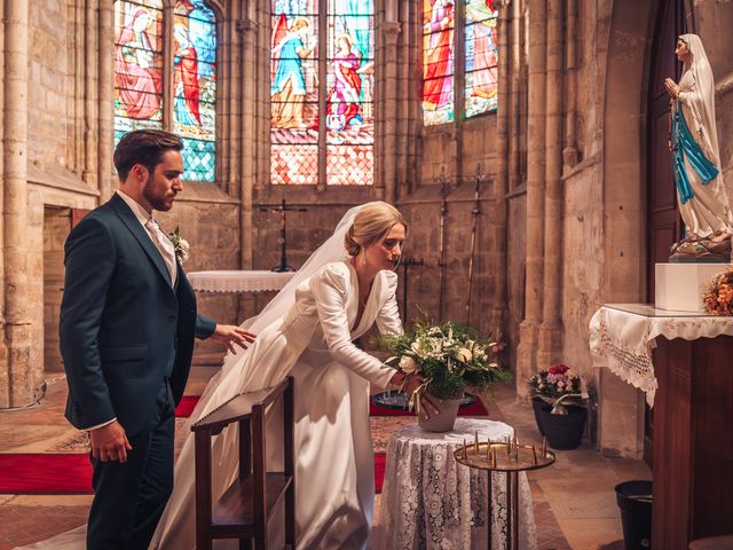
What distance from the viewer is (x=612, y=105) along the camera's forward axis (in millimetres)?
6523

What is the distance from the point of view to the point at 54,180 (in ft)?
31.7

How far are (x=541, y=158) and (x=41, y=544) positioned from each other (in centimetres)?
635

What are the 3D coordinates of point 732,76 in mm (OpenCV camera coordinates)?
(1816, -986, 3816)

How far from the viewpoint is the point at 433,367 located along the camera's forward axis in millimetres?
3398

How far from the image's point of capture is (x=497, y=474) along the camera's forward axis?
355 centimetres

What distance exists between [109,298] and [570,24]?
6284mm

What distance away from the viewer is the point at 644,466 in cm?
609

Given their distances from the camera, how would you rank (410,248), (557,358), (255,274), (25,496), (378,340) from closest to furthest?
(378,340) → (25,496) → (557,358) → (255,274) → (410,248)

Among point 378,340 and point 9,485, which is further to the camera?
point 9,485

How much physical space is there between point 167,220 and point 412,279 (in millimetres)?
4146

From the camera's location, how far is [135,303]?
301 centimetres

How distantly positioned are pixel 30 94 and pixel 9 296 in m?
2.62

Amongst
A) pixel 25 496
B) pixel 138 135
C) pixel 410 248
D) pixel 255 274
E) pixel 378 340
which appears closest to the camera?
pixel 138 135

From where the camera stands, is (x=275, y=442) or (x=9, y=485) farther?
(x=9, y=485)

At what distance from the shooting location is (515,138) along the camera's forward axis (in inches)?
433

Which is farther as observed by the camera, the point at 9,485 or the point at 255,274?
the point at 255,274

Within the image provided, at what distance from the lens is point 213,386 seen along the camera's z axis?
4.29 m

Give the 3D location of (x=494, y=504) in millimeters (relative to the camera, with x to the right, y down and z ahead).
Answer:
(575, 1034, 3463)

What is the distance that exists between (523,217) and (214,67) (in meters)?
6.57

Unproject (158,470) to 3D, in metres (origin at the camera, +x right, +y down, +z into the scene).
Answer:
(-0.86, 0.81, 3.18)

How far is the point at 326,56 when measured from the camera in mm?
13758

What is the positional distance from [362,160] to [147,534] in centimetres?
1114
